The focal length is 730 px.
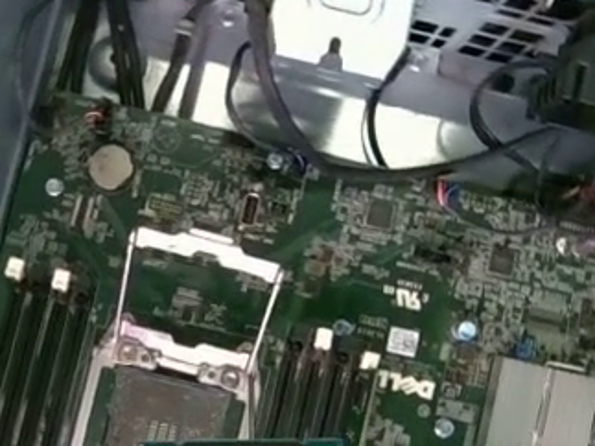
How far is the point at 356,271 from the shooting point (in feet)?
1.097

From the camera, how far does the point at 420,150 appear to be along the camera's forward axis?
1.178 ft

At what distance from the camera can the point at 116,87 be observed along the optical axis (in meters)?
0.347

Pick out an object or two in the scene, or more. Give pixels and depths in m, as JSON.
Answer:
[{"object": "cpu cover", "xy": [207, 282], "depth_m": 0.325}]

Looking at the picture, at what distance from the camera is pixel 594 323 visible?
0.343 m

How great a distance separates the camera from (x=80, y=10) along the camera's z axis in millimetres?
348

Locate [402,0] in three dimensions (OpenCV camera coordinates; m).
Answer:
(0.036, -0.077, 0.265)

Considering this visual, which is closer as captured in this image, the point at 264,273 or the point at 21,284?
the point at 264,273

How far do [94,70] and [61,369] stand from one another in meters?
0.143

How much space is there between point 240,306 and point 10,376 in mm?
106

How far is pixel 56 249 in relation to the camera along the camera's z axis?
0.318m

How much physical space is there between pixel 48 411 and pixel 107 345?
0.039m

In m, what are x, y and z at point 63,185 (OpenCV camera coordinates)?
(-0.106, -0.017, 0.323)

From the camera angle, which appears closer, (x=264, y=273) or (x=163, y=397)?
(x=264, y=273)

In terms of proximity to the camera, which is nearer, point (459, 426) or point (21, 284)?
point (21, 284)

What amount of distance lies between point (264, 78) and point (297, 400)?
139mm

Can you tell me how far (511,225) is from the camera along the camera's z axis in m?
0.346

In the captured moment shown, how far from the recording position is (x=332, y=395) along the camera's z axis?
0.319m
